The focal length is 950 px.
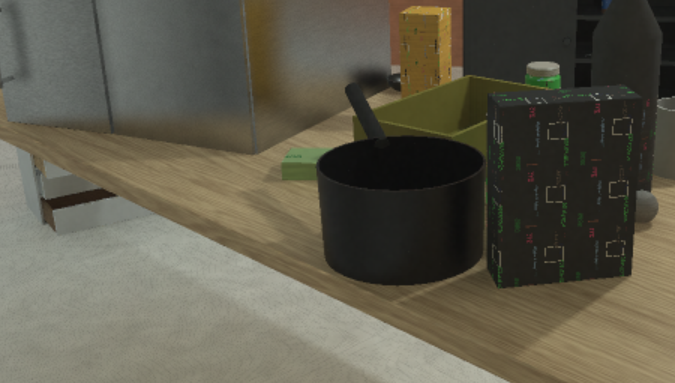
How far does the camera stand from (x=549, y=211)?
1024 mm

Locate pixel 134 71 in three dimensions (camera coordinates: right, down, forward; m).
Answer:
(-0.327, -0.195, 1.606)

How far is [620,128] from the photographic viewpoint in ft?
3.27

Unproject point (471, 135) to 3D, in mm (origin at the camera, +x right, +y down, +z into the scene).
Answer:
(187, -78, 1324)

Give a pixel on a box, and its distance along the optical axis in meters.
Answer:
(425, 48), 1.571 meters

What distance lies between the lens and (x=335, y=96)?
1.72 m

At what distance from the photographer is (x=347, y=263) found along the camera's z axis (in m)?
1.10

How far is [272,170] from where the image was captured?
146.5cm

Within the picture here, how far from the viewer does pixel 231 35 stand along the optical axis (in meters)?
1.48

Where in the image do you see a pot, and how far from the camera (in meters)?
[401, 221], 1.046 meters

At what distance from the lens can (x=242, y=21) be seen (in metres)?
1.47

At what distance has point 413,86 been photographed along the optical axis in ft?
5.26

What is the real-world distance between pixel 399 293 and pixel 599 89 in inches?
12.41

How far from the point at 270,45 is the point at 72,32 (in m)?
0.34
